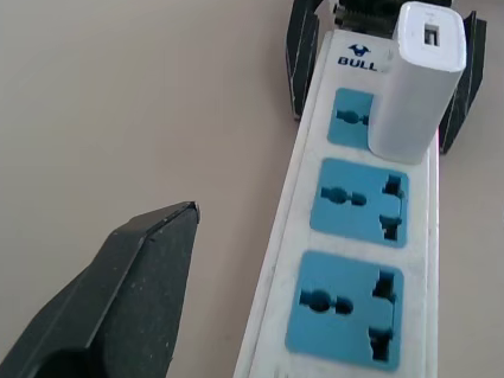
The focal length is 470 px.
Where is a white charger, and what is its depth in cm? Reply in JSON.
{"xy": [427, 69], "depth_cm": 14.3}
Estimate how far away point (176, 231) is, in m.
0.090
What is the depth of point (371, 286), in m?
0.143
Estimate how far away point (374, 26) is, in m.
0.236
